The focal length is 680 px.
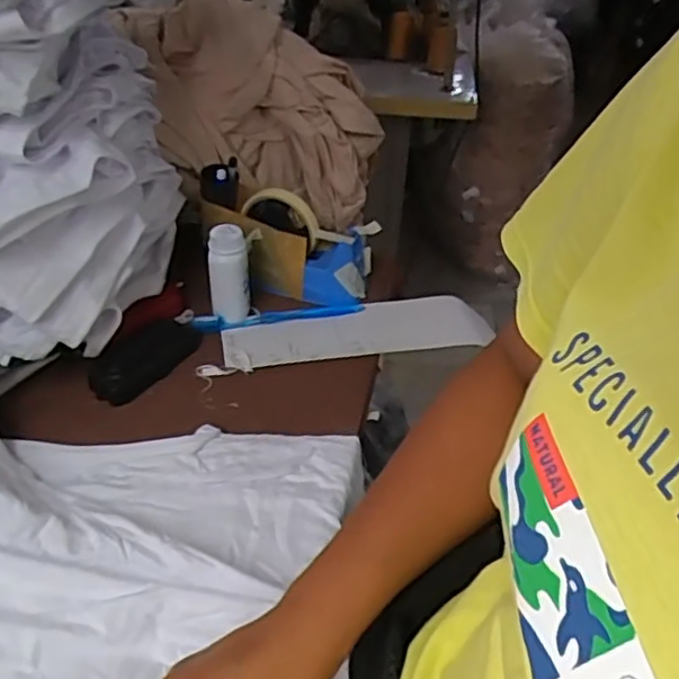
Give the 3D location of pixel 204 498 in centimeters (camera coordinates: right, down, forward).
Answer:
(-10.7, 12.5, 53.9)

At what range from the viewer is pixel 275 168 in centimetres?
84.6

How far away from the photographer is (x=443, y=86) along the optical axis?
1.466m

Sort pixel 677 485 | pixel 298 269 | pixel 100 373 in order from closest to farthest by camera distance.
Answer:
pixel 677 485 → pixel 100 373 → pixel 298 269

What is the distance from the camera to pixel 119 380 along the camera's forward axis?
61.9 cm

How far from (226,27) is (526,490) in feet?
2.346

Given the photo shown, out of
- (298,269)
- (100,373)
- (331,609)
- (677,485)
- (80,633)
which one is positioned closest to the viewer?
(677,485)

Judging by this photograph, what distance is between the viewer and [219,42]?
0.778m

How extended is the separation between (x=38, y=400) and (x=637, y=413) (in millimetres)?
533

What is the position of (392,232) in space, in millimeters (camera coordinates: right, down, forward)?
(145, -296, 1863)

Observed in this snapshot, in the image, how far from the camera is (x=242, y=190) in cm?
71.9

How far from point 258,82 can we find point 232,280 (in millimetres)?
274

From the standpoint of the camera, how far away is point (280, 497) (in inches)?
21.51

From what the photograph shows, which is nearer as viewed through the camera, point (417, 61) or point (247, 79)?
point (247, 79)

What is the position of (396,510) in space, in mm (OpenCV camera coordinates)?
(32, 95, 386)

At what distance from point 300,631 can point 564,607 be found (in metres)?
0.184

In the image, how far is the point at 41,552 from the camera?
0.466 meters

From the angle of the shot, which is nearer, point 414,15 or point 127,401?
point 127,401

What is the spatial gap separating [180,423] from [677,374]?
18.28 inches

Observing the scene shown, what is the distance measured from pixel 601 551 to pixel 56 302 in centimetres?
46.9

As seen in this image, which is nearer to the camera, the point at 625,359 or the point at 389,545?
the point at 625,359

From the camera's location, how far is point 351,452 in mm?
591

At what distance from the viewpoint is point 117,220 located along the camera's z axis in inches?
23.11
